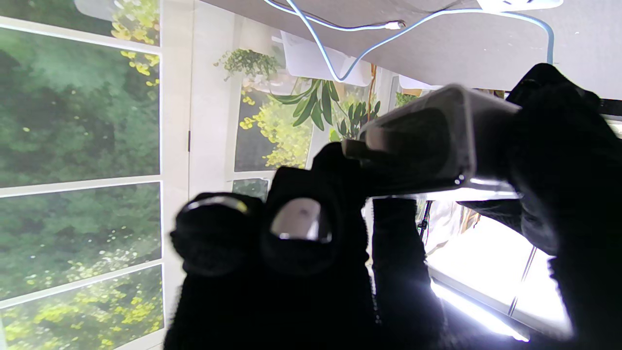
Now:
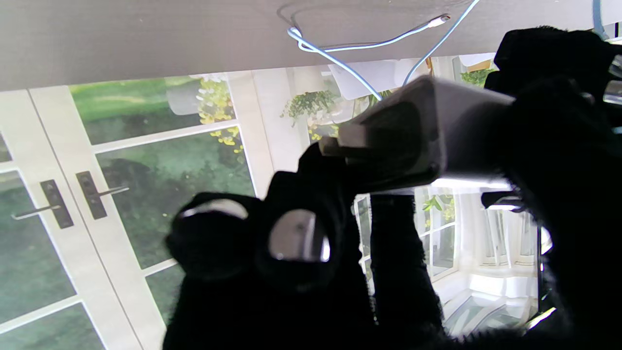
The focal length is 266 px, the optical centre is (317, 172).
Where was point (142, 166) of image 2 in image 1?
[9, 59]
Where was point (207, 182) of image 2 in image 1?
[100, 107]
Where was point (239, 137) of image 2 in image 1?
[157, 69]
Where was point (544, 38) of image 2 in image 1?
moved
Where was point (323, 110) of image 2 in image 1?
[263, 75]
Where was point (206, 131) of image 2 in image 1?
[116, 46]
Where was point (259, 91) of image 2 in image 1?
[197, 26]
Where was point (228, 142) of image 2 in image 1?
[141, 70]
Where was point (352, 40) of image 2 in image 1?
[312, 9]
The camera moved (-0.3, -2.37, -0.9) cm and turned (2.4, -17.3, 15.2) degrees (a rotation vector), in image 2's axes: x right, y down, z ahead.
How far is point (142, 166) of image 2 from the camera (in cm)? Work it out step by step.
Same point in image 1: (9, 59)
Lens distortion: too large to triangulate
Estimated depth ≈ 42.1 cm
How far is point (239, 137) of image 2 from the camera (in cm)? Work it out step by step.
Same point in image 1: (157, 69)
Lens distortion: small
Corrected for the turn = (157, 69) rotated by (-2.4, 17.3, -15.2) degrees = (236, 123)
Disparity in y = 123 − 137 = -14 px
Pixels from centre = 123 − 172 = -49 px
Depth = (focal length × move down − pixels from centre × move ahead) ÷ disparity = (266 × (-2.37) − (-49) × (-0.9)) ÷ (-14) = (-630.42 − 44.1) ÷ (-14) = -674.52 ÷ (-14) = 48.2 cm
